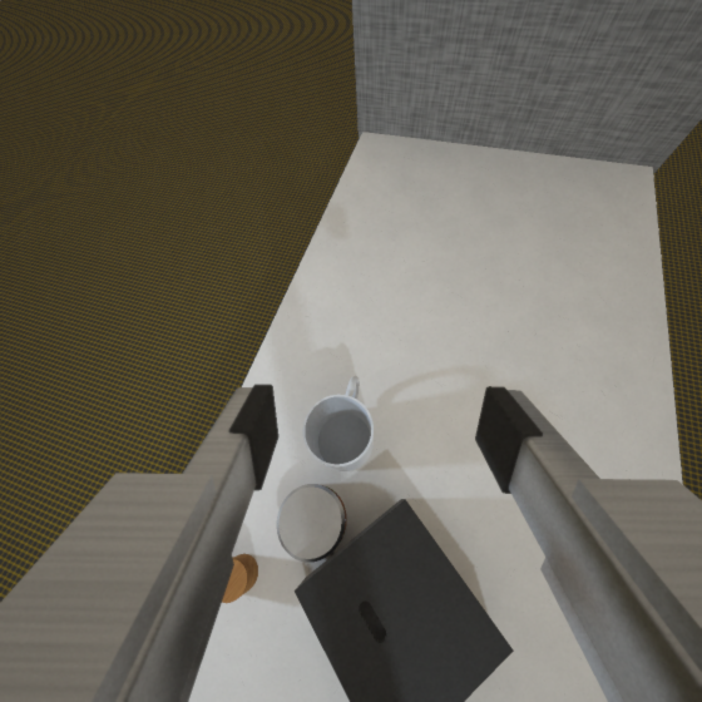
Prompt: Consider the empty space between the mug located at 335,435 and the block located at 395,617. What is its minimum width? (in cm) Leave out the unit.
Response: 6.3

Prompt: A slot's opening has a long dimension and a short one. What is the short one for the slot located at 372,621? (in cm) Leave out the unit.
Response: 1.3

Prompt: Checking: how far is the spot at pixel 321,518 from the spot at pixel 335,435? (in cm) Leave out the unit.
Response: 10.9

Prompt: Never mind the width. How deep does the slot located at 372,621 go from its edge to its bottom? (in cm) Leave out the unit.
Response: 0.7

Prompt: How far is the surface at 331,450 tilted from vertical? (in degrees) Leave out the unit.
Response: 90

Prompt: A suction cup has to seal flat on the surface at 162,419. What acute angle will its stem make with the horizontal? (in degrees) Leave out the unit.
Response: 90

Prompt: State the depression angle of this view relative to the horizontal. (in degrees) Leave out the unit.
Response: 65

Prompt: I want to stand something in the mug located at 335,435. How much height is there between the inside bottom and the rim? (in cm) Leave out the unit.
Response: 8.9

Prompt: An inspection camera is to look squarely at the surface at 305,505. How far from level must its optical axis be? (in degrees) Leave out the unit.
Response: 90

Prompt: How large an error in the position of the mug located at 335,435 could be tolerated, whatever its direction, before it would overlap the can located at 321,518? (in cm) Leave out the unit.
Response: 2.3

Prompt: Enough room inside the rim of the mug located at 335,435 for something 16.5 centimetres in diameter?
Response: No.

